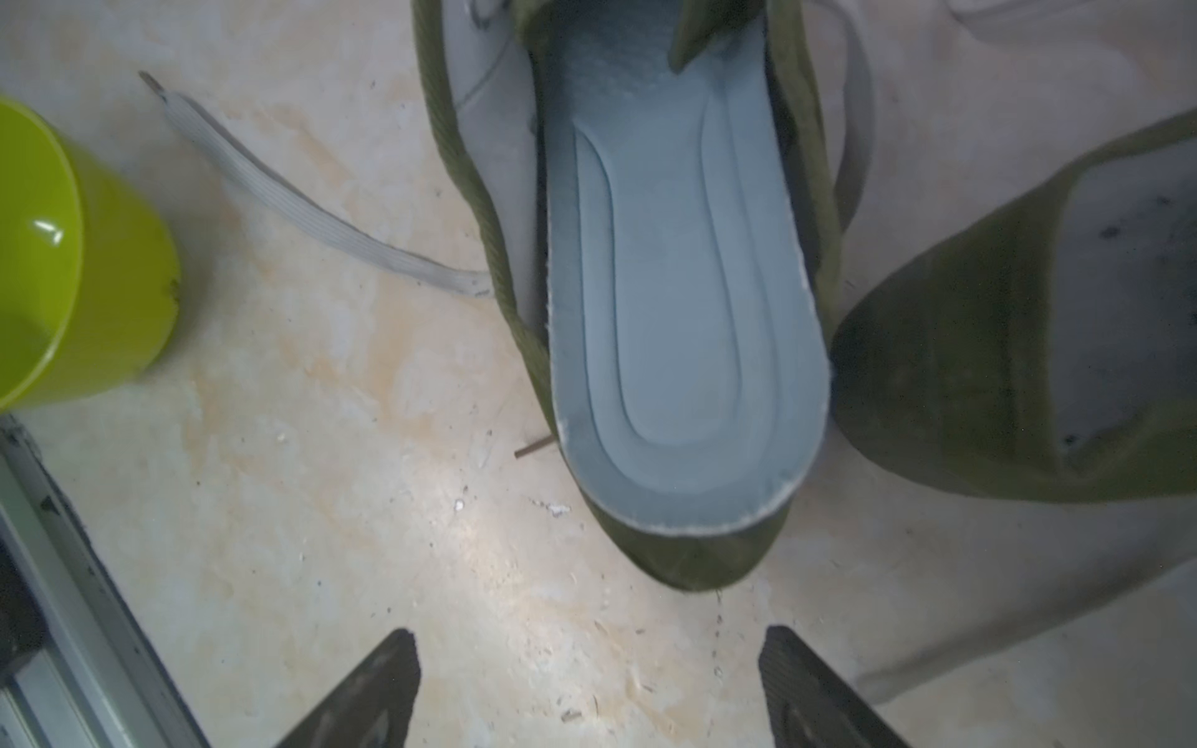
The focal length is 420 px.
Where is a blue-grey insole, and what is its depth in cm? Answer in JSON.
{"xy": [680, 292], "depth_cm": 9.8}
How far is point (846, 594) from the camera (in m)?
0.154
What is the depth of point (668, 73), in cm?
10.9
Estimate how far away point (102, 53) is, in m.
0.211
